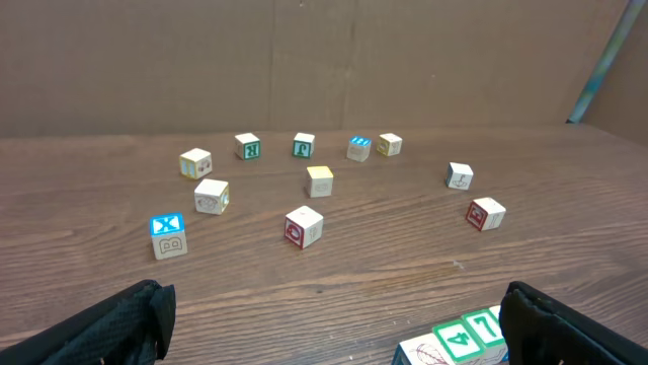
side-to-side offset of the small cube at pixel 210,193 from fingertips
The TCP must translate sideways to align with the small cube at pixel 210,193, by 0.132 meters to the left.
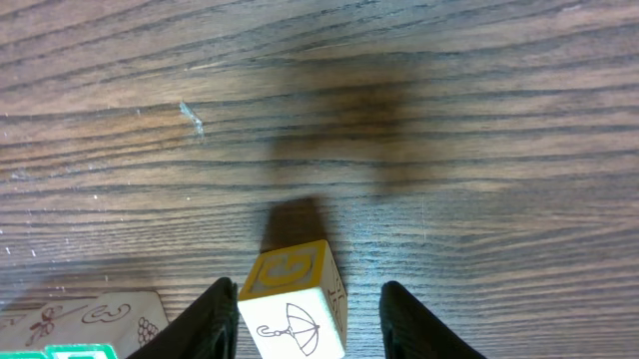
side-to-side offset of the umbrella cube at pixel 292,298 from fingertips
The TCP must translate sideways to align with the umbrella cube at pixel 292,298, by 0.007 meters to the left.
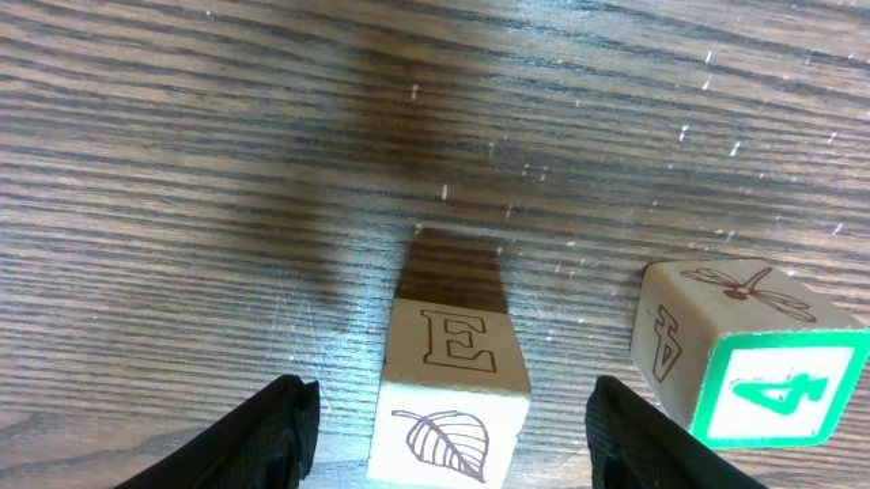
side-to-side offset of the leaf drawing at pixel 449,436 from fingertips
The TCP must translate sideways to align with the leaf drawing at pixel 449,436, by 0.003 meters to the right.
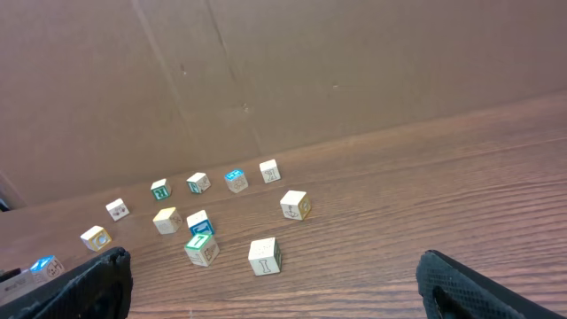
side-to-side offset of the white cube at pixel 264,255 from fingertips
The TCP must translate sideways to align with the white cube at pixel 264,255, by 0.020 meters to the left.
